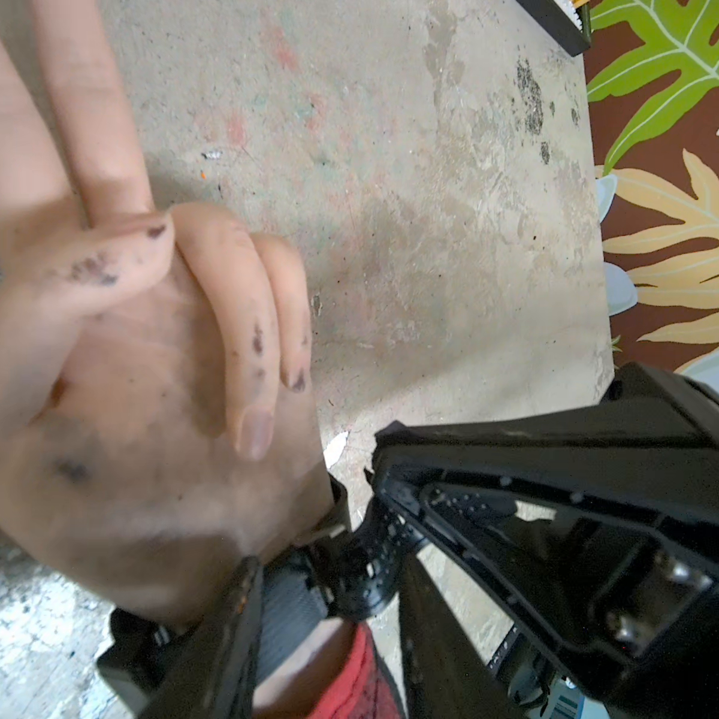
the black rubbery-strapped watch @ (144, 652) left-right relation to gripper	left
